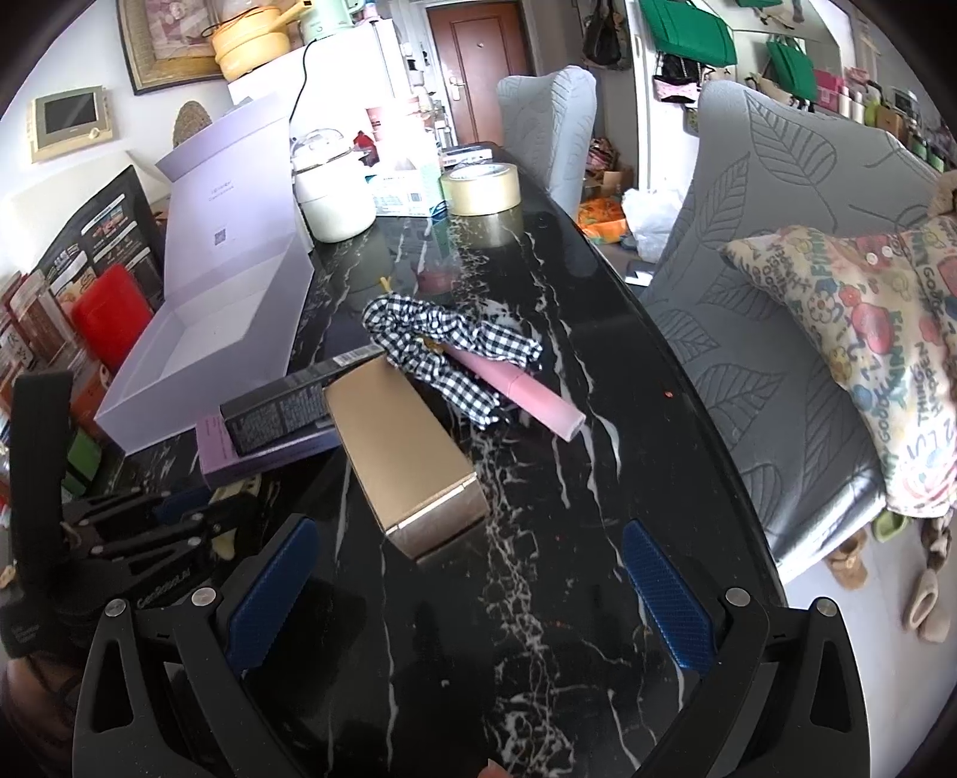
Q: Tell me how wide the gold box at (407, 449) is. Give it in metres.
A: approx. 0.044 m
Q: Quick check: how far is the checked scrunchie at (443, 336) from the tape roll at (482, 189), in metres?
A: approx. 0.313 m
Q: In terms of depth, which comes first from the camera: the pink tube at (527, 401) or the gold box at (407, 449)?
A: the gold box
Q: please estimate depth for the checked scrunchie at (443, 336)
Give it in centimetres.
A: approx. 19.0 cm
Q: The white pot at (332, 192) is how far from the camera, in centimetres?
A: approx. 39.1 cm
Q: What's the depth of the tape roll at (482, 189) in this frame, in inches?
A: approx. 15.6 in
